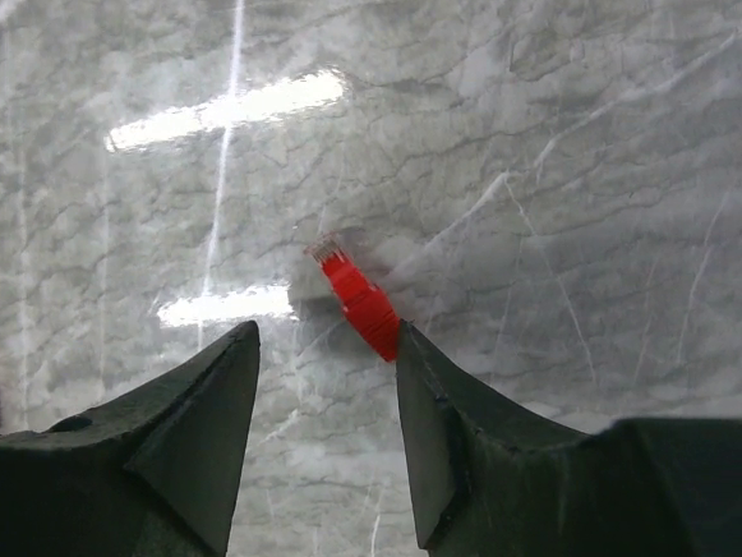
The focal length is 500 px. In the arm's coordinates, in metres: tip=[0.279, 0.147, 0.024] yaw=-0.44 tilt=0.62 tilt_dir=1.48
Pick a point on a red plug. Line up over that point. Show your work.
Red plug: at (365, 304)
Spot straight below the gripper: (338, 315)
Gap right in the image: about 0.012 m
Gap up in the image: about 0.009 m
Image right, in the arm's axes = (cos(yaw), sin(yaw)) = (cos(-0.44), sin(-0.44)) = (0.905, -0.426)
Image up, in the arm's axes = (-sin(yaw), cos(yaw)) = (0.426, 0.905)
Move = gap right * image right + gap up * image up = 0.012 * (0.905, -0.426) + 0.009 * (0.426, 0.905) = (0.015, 0.003) m
Goal = tip + move = (0.279, 0.147) + (0.015, 0.003) = (0.294, 0.150) m
Distance to move = sqrt(0.015^2 + 0.003^2) = 0.015 m
Lined up already (within 0.02 m)? 0.015 < 0.02, so yes
